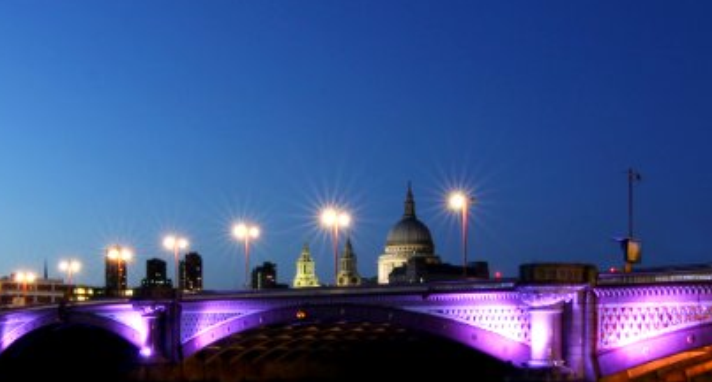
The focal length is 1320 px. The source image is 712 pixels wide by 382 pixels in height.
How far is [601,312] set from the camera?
4195 cm

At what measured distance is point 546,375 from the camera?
42.5 meters

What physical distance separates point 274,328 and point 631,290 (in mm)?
22419

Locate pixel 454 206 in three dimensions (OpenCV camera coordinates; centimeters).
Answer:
(405, 63, 5472)

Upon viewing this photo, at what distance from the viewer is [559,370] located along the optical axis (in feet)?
139

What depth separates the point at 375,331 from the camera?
61.0m

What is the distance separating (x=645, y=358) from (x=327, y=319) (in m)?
16.3

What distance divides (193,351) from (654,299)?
29669mm

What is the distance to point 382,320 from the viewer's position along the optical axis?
5056 cm

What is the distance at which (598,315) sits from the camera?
42.0m

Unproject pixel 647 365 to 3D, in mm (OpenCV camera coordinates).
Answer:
(9009, 5404, 41358)

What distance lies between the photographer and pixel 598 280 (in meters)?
42.9

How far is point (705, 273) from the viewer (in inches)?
1562

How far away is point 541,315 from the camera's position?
4276 cm

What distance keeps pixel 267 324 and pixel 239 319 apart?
292 cm

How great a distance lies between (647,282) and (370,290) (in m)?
14.0

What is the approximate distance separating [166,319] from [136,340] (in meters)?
3.14

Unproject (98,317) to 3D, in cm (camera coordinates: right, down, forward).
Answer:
(-1423, 697, 7211)
